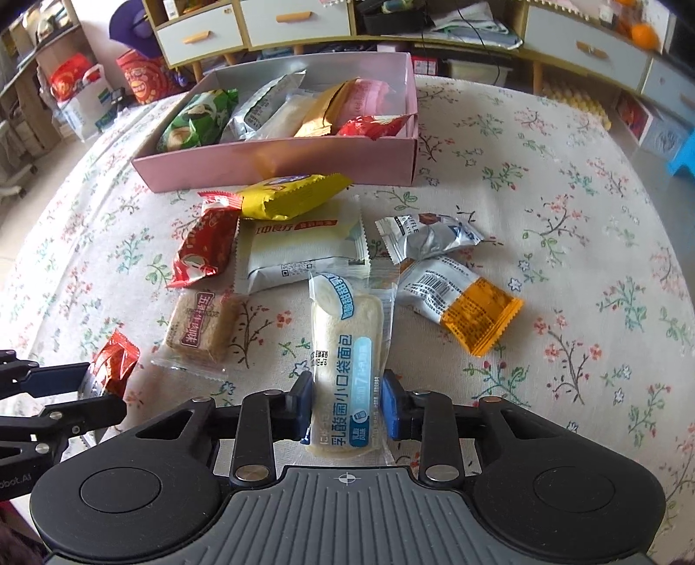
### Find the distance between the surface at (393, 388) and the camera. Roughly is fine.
Approximately 11cm.

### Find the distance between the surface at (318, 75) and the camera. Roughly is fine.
Approximately 33cm.

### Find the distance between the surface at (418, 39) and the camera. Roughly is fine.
Approximately 75cm.

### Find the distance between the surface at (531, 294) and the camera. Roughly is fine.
Approximately 18cm.

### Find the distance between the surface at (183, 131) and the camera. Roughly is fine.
Approximately 25cm.

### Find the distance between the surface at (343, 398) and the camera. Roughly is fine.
Approximately 13cm.

